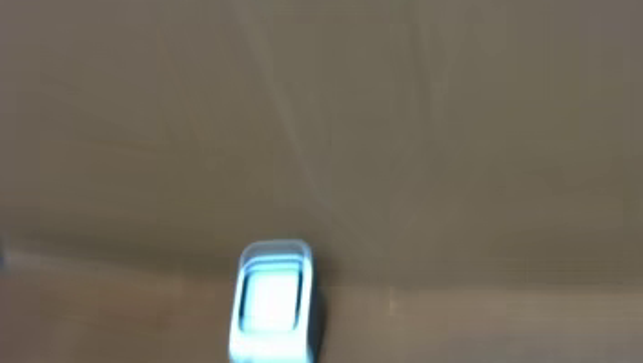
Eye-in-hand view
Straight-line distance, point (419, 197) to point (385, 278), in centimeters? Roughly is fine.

~16 cm

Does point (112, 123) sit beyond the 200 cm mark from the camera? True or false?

false

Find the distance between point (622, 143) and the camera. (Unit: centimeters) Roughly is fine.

~50 cm

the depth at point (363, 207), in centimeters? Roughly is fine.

~66 cm

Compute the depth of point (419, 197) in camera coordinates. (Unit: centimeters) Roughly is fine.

~62 cm

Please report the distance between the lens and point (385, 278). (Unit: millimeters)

~735 mm

